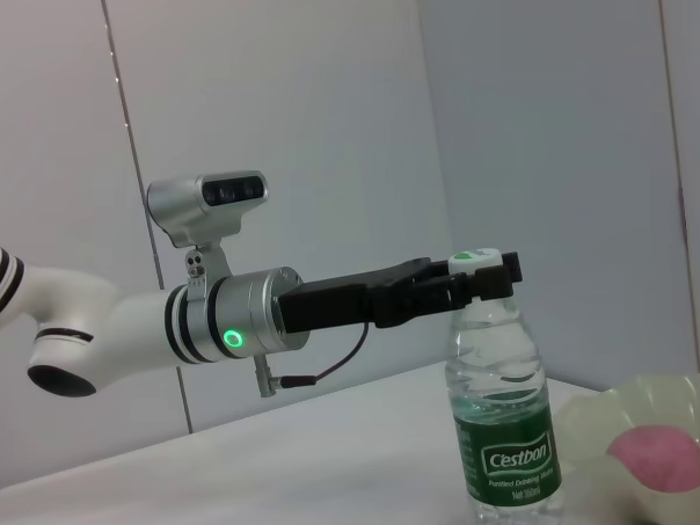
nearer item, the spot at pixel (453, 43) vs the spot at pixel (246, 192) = spot at pixel (246, 192)
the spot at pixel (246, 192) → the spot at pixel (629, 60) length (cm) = 36.5
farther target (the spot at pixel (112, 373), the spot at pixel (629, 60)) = spot at pixel (629, 60)
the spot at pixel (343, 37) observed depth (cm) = 89.1
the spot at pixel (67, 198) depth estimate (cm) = 77.5
